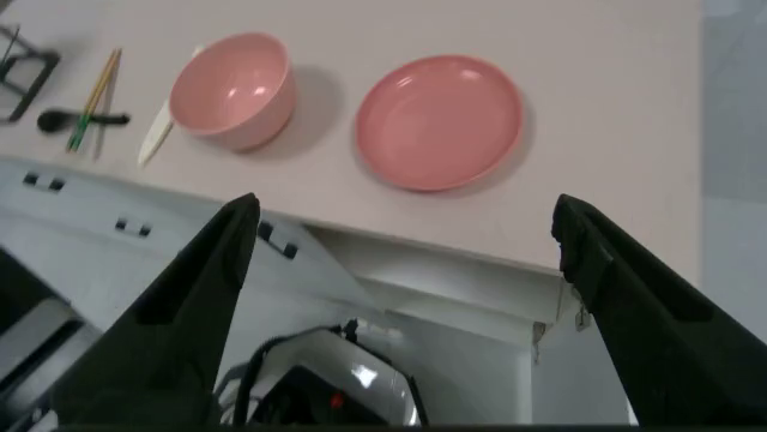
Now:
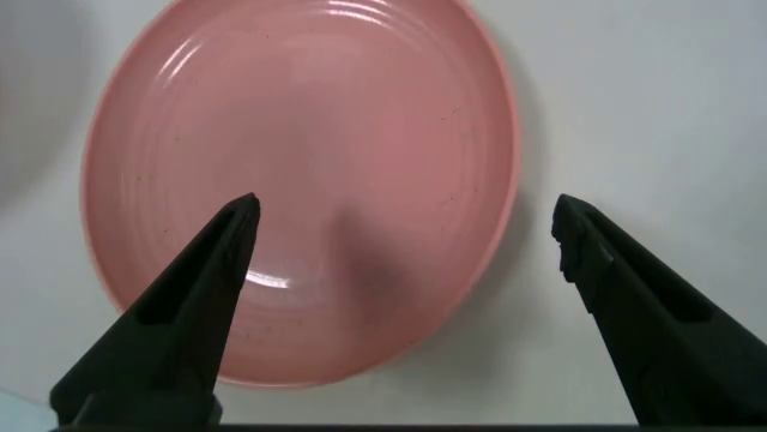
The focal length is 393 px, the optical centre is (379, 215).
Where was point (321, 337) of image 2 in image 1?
[450, 179]
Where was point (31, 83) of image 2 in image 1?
[321, 104]
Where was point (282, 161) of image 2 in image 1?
[430, 126]
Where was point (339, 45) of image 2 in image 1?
[453, 86]
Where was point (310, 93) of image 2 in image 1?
[441, 103]
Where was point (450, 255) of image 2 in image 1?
[498, 147]
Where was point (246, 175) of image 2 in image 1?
[416, 131]
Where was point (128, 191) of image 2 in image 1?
[368, 137]
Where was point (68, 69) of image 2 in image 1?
[337, 98]
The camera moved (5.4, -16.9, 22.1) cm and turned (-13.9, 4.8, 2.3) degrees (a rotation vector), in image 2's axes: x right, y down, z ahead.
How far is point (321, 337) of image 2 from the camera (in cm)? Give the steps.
Same point in image 1: (450, 179)
Lens distortion: small
With the camera's turn undone = (450, 179) rotated by (13.9, -4.8, -2.3) degrees = (416, 77)
Parallax in y = 77 − 337 = -260 px
Pixels from centre = 77 − 215 = -138 px
Depth = (focal length × move down − pixels from centre × move ahead) ÷ parallax = (393 × (-16.9) − (-138) × 22.1) ÷ (-260) = (-6641.7 − (-3049.8)) ÷ (-260) = -3591.9 ÷ (-260) = 13.8 cm
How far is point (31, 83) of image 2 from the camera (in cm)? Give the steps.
Same point in image 1: (321, 104)
Lens distortion: small
With the camera's turn undone = (321, 104) rotated by (13.9, -4.8, -2.3) degrees = (271, -9)
Parallax in x = 271 − 31 = 240 px
Pixels from centre = 271 − 379 = -108 px
Depth = (focal length × move right − pixels from centre × move ahead) ÷ parallax = (393 × 5.4 − (-108) × 22.1) ÷ 240 = (2122.2 − (-2386.8)) ÷ 240 = 4509 ÷ 240 = 18.8 cm
